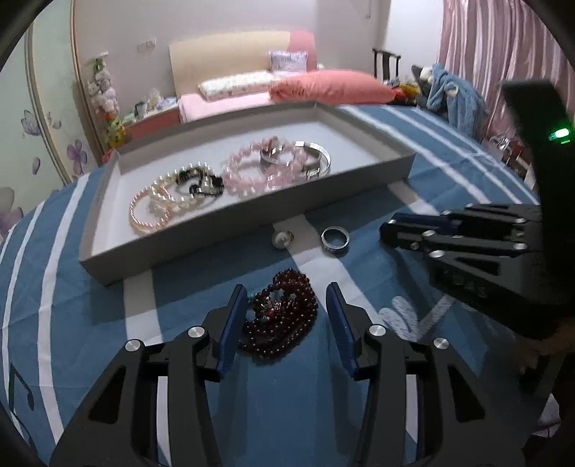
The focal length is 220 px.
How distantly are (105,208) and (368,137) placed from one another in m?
0.32

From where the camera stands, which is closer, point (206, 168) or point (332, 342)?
point (332, 342)

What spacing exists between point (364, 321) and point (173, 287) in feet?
0.40

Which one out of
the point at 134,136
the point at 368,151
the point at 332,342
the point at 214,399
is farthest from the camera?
the point at 134,136

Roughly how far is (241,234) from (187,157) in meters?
0.16

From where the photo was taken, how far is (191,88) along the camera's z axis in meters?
1.55

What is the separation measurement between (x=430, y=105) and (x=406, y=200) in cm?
194.3

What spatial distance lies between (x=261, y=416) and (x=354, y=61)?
10.318 ft

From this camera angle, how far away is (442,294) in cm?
13.1

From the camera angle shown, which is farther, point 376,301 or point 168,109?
point 168,109

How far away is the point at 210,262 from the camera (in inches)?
5.91

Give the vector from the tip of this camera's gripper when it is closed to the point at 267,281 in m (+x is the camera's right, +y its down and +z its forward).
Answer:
(-0.012, -0.003, 0.011)

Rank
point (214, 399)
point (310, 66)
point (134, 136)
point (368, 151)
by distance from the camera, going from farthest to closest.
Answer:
point (310, 66) > point (134, 136) > point (368, 151) > point (214, 399)

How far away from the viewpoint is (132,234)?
165mm

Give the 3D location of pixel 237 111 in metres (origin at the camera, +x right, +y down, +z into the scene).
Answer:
(-0.072, -0.177, 0.282)

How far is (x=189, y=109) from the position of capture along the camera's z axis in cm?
129.5

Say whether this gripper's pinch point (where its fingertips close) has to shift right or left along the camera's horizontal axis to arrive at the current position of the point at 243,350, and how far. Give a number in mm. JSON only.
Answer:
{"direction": "left", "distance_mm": 24}

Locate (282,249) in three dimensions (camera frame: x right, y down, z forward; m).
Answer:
(-0.003, 0.012, 0.159)

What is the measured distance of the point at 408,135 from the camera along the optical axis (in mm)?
324

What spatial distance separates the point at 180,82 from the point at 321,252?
211.0 centimetres

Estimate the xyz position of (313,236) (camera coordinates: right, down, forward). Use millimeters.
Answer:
(20, 2, 167)

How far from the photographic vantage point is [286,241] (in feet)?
0.52

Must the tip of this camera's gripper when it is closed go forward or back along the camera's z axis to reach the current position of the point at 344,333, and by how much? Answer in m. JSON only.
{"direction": "back", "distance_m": 0.050}

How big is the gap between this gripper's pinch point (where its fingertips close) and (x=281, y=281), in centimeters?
0.7

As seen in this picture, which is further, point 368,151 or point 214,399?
point 368,151

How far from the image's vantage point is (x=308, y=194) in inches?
6.61

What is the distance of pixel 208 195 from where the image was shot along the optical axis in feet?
0.62
